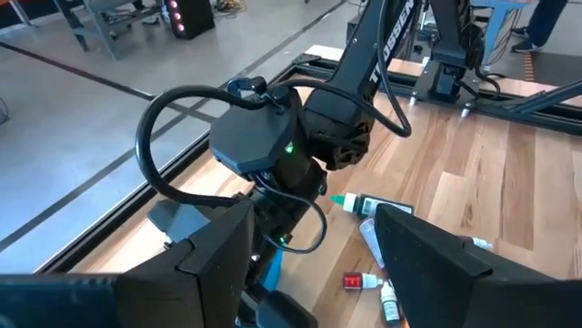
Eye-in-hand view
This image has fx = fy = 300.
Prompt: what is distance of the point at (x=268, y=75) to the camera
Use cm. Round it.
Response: 277 centimeters

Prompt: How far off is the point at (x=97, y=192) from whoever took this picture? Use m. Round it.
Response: 1.78 meters

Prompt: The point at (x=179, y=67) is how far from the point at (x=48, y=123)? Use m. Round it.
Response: 1.22 meters

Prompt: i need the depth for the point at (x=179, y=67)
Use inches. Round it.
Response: 117 inches

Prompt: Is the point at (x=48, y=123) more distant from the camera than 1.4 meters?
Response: Yes

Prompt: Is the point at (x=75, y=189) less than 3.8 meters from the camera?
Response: Yes

